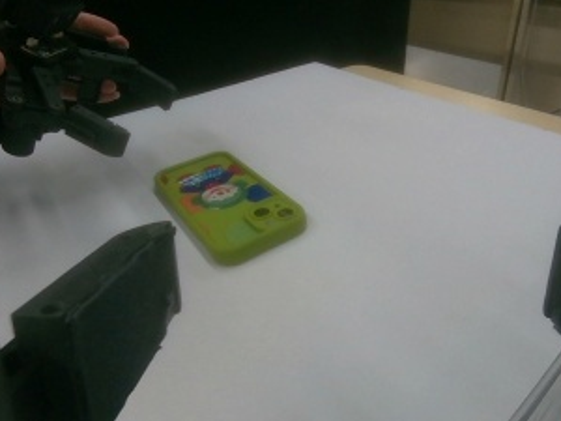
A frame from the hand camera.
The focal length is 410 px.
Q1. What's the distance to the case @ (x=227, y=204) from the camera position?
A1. ~322 millimeters

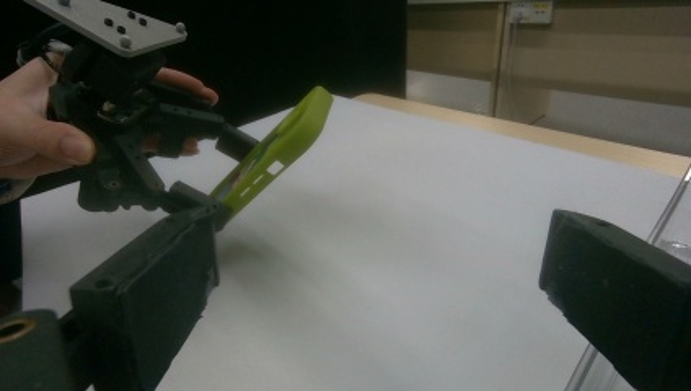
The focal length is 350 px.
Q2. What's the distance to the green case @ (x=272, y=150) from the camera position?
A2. ~206 millimeters

